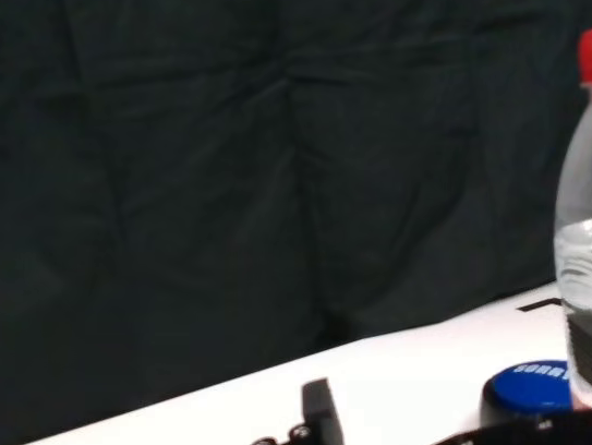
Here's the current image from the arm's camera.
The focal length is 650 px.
At what distance from the camera does pixel (360, 365) appear? No need to be exact. 56cm
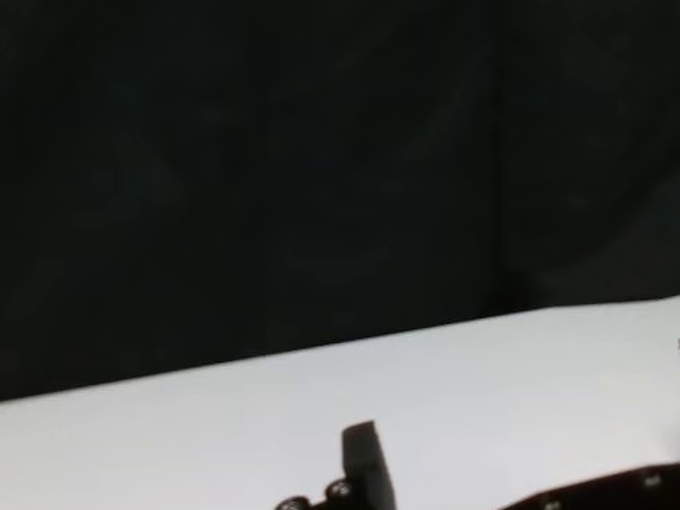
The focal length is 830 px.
At what distance from the camera does pixel (150, 364) appear? No need to be exact. 55cm
